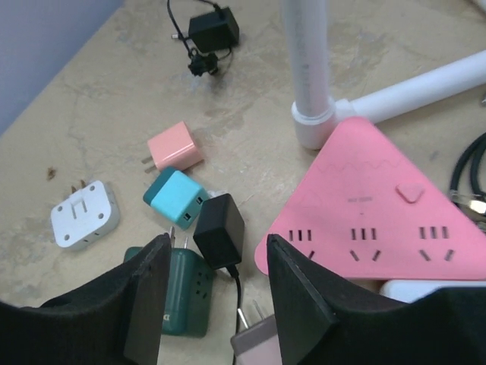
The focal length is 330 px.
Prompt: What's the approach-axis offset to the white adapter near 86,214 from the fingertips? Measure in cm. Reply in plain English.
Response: Still 11.7 cm.

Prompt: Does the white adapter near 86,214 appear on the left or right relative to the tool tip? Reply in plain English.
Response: Hmm, left.

